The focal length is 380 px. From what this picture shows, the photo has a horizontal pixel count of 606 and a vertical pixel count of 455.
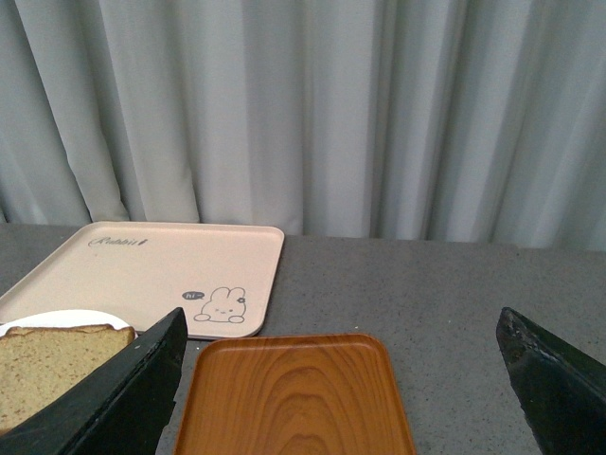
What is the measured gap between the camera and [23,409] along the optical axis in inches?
13.11

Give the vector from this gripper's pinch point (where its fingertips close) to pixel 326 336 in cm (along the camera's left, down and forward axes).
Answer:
(-2.0, 10.5, 35.7)

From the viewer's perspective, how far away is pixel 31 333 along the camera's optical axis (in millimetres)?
407

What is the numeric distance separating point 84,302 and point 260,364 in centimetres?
28.1

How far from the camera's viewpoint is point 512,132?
585 mm

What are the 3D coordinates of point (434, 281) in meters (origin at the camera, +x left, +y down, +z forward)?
(-0.199, 0.074, 0.572)

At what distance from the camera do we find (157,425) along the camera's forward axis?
8.4 cm

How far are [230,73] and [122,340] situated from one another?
38.1cm

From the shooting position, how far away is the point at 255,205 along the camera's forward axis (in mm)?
650

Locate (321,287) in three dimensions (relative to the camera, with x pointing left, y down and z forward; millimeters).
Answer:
(-27, 82, 560)

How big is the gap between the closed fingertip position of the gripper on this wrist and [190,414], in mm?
343

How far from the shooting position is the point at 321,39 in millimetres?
531

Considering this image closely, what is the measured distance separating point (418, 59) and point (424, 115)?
0.080m

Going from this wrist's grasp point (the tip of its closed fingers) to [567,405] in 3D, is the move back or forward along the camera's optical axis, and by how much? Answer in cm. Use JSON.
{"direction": "back", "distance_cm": 2.4}

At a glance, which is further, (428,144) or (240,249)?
(240,249)

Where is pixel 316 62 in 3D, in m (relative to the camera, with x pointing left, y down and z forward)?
(-0.019, -0.248, 0.547)

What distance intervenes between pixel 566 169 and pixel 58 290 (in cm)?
79.9

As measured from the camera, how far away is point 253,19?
50.0 centimetres

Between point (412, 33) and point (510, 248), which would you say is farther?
point (510, 248)

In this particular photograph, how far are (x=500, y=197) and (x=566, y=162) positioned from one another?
0.354 ft

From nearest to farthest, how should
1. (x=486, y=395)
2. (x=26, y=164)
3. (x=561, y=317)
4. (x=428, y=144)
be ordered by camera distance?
(x=486, y=395) < (x=561, y=317) < (x=428, y=144) < (x=26, y=164)

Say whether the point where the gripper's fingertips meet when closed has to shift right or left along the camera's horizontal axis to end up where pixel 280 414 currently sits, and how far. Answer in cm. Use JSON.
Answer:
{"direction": "left", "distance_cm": 3.1}

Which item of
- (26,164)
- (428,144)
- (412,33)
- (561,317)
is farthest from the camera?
(26,164)

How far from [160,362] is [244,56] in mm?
519

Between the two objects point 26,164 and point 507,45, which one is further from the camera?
point 26,164

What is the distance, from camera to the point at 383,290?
1.810ft

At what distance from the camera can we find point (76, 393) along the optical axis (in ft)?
0.224
